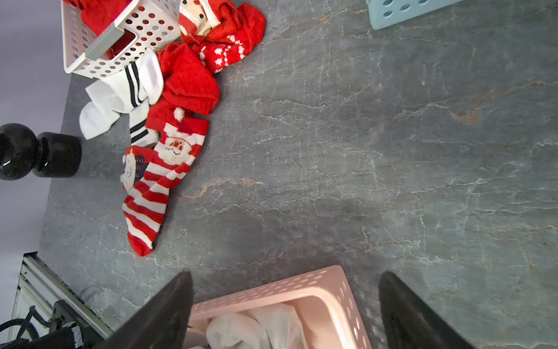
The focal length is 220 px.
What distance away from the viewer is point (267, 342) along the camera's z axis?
235 millimetres

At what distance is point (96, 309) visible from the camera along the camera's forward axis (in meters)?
0.428

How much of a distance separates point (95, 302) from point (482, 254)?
1.956 feet

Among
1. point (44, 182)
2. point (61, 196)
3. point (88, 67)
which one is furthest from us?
point (44, 182)

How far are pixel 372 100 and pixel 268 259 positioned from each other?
20.7 centimetres

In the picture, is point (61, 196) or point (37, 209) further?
point (37, 209)

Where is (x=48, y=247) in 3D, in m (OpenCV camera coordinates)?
(-0.542, 0.159, 0.534)

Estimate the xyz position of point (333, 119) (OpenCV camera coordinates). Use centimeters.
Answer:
(6.2, -5.8, 24.2)

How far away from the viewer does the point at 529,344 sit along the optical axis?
169 mm

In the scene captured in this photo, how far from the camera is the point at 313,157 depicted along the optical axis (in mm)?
251

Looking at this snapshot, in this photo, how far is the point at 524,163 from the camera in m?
0.172

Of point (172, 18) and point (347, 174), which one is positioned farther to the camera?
point (172, 18)

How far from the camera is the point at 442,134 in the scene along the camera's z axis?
197 mm

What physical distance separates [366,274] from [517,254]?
0.118 meters

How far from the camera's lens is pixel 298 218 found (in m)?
0.255

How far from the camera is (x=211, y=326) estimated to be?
8.76 inches

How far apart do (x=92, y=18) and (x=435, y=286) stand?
58.1 cm

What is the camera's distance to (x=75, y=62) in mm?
346

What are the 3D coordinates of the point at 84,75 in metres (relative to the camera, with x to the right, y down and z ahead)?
(-0.338, -0.161, 0.378)

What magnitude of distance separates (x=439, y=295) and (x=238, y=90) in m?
0.307

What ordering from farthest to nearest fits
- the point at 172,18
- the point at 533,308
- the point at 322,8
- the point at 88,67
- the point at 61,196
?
the point at 61,196, the point at 88,67, the point at 172,18, the point at 322,8, the point at 533,308

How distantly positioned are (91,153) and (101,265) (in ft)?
0.705

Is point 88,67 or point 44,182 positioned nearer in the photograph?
point 88,67
